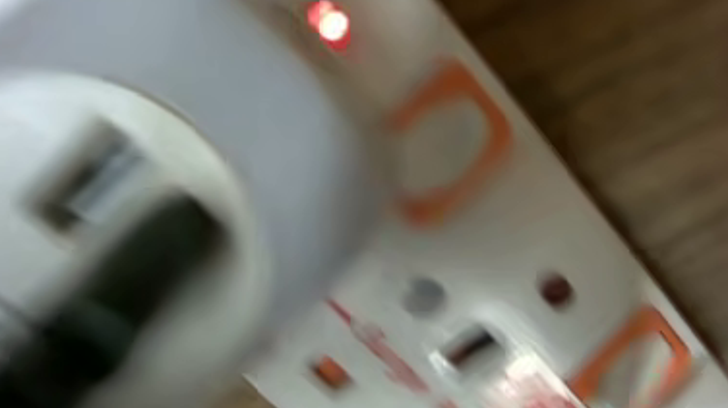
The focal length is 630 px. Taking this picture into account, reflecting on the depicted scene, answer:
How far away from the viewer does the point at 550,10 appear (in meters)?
0.106

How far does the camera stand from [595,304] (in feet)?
0.330

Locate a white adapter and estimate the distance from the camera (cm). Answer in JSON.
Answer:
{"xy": [80, 246], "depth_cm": 6.6}

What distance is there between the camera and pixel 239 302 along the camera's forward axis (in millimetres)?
69

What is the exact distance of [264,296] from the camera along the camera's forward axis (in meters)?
0.070

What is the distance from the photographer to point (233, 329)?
0.229 feet

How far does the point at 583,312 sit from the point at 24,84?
0.084 metres

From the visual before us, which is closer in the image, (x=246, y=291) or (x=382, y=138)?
(x=246, y=291)

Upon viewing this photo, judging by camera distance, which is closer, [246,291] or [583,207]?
[246,291]

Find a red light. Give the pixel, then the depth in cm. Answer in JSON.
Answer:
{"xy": [326, 20], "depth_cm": 8.6}

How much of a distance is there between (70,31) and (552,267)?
74 millimetres

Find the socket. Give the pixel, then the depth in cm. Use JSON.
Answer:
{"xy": [539, 360], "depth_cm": 10.3}

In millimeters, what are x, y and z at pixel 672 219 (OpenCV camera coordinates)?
(60, 3, 119)

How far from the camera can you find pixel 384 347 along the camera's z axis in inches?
4.06

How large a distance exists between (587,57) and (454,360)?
5.7 centimetres

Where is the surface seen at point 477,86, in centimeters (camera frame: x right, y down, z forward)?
(1.6, -1.7, 9.1)

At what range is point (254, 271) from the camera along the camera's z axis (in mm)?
68

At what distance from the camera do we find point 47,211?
6.5cm

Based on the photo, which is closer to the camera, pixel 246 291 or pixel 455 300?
pixel 246 291
